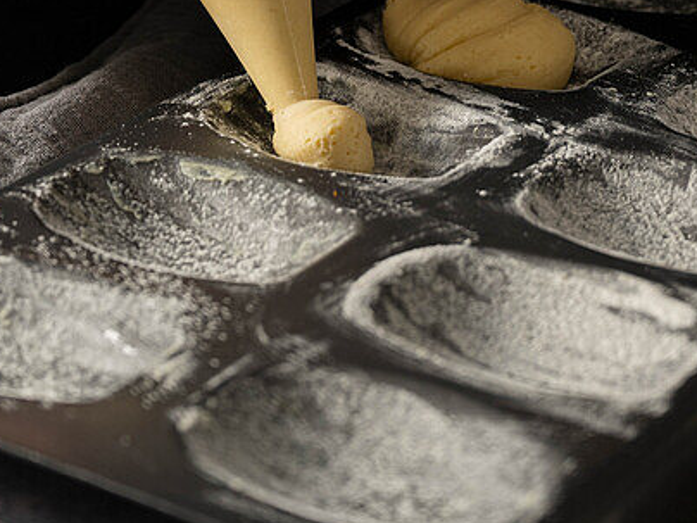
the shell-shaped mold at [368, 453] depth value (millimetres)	542
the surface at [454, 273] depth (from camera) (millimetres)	600
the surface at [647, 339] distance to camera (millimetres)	576
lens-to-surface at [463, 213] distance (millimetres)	613
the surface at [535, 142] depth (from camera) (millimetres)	649
